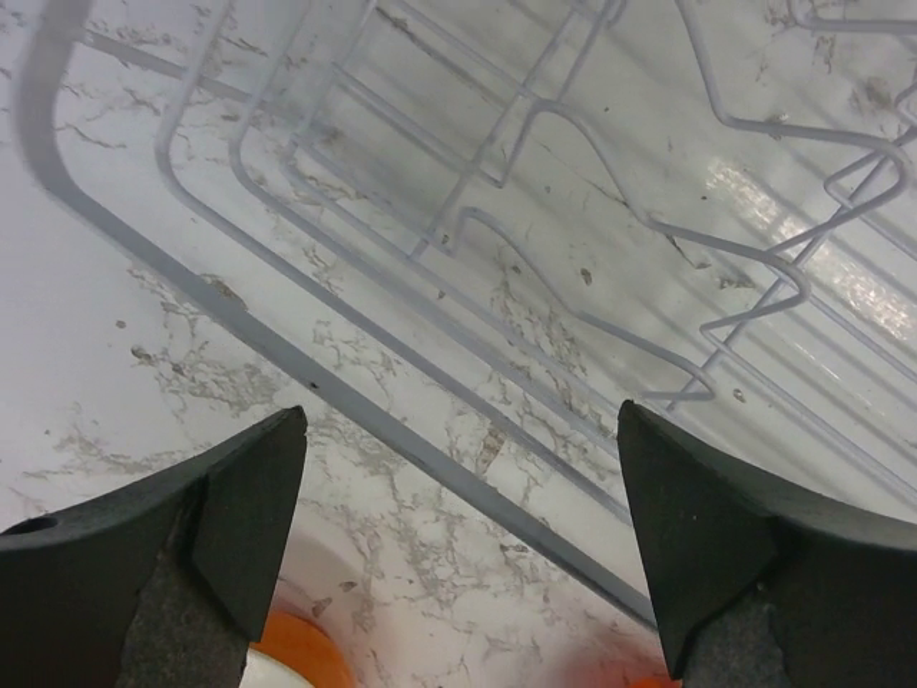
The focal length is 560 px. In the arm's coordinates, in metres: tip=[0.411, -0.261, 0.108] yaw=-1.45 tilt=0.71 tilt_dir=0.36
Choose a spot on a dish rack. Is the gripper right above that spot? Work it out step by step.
Dish rack: pixel (411, 221)
Going straight down, the gripper lands at: (507, 349)
Gap right in the image ≈ -0.039 m
Gap up in the image ≈ 0.053 m
Image right, in the arm's axes = (cos(yaw), sin(yaw)) = (cos(-1.45), sin(-1.45)) = (0.121, -0.993)
Image up, in the arm's axes = (-sin(yaw), cos(yaw)) = (0.993, 0.121)
Move = gap right * image right + gap up * image up = -0.039 * (0.121, -0.993) + 0.053 * (0.993, 0.121) = (0.048, 0.045) m
Goal = tip + move = (0.411, -0.261) + (0.048, 0.045) = (0.459, -0.216) m
Length of the move = sqrt(0.048^2 + 0.045^2) = 0.066 m
Lined up (within 0.02 m)? 0.066 >= 0.02, so no
